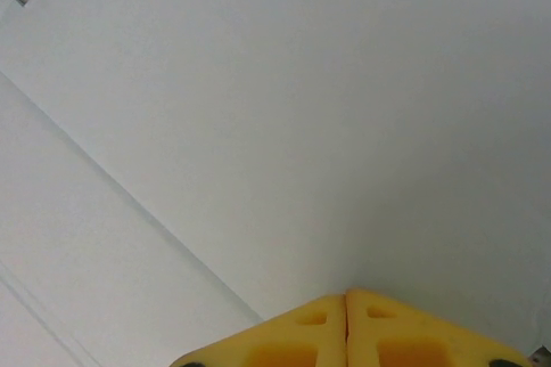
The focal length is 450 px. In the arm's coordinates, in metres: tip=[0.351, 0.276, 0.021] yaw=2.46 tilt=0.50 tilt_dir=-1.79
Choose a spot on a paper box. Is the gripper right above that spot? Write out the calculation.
Paper box: pixel (353, 88)
Going straight down, the gripper lands at: (351, 308)
Offset right in the picture ≈ 0.002 m
Offset up in the picture ≈ 0.048 m
Picture right, in the arm's axes = (cos(yaw), sin(yaw)) = (cos(2.46), sin(2.46)) = (-0.777, 0.630)
Picture up, in the arm's axes = (-sin(yaw), cos(yaw)) = (-0.630, -0.777)
Move = offset right * picture right + offset up * picture up = 0.002 * (-0.777, 0.630) + 0.048 * (-0.630, -0.777) = (-0.032, -0.036) m
Target = tip + move = (0.351, 0.276) + (-0.032, -0.036) = (0.319, 0.240) m
Length of the move = sqrt((-0.032)^2 + (-0.036)^2) = 0.048 m
Lined up (within 0.02 m)? 0.048 >= 0.02, so no
